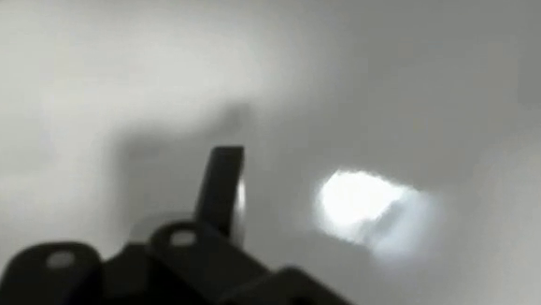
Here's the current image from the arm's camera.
<question>Estimate the distance from the camera to the spot at x=501, y=141. Report lengths in mm. A rough figure will do.</question>
<answer>~269 millimeters.</answer>
<question>Check whether the spot at x=169, y=247 lies at a greater depth than the spot at x=430, y=160. (Y/N)</question>
<answer>N.</answer>
<question>Estimate how far from the lens the spot at x=325, y=186 is. Report lengths in mm. A rough figure will do.</question>
<answer>~223 millimeters.</answer>
